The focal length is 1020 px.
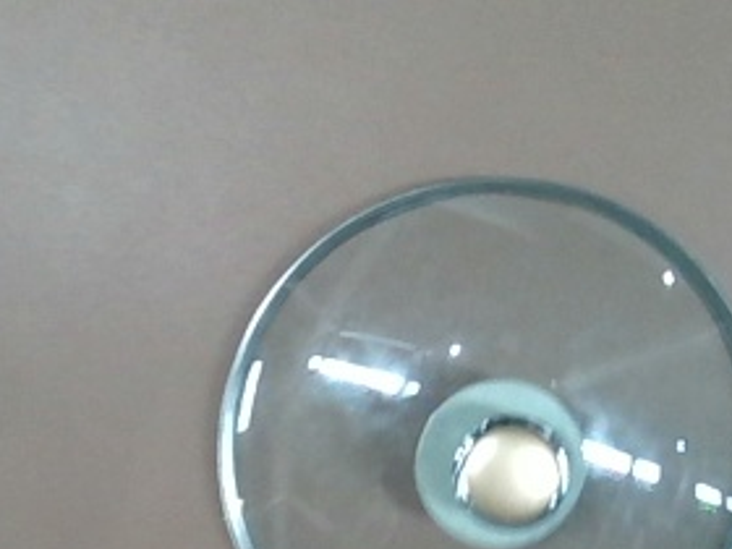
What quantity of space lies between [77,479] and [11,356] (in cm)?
6.5

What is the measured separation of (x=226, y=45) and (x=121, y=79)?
1.93 inches

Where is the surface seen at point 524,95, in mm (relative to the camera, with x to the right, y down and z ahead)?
(67, -76, 464)

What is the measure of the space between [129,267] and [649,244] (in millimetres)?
230

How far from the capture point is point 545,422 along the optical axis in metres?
0.415

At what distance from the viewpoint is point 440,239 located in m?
0.461

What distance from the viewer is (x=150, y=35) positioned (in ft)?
1.514

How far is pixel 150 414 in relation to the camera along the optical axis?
455 millimetres

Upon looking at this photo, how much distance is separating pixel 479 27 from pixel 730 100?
0.366 feet

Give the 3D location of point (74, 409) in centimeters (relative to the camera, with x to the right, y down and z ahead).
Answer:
(-13.4, 6.2, 45.4)

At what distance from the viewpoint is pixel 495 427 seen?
0.411 meters

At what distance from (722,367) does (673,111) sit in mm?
113

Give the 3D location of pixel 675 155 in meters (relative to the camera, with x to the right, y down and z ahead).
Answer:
(0.132, -0.049, 0.465)

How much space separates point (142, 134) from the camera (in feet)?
1.508

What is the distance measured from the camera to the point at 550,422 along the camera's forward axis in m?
0.416

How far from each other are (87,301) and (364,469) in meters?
0.148

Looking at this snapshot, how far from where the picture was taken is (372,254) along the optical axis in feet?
1.510

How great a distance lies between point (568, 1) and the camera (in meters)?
0.466
